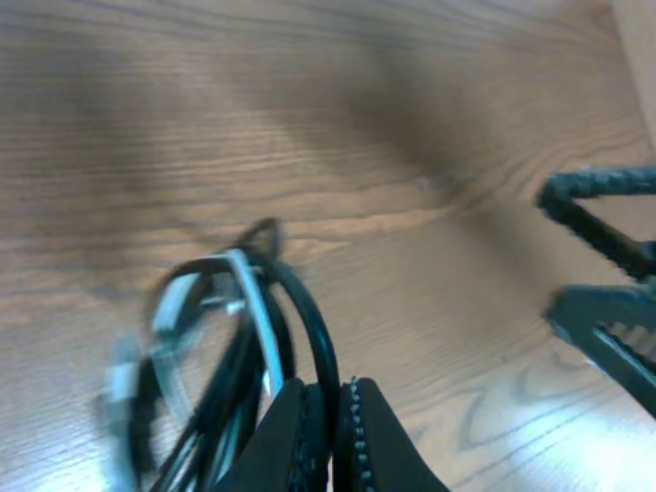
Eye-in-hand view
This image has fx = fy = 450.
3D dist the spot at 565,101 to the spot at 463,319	37.7 cm
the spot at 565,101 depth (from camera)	61.9 cm
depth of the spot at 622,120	69.5 cm
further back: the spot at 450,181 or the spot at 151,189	the spot at 450,181
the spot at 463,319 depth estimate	45.4 cm
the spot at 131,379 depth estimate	29.4 cm
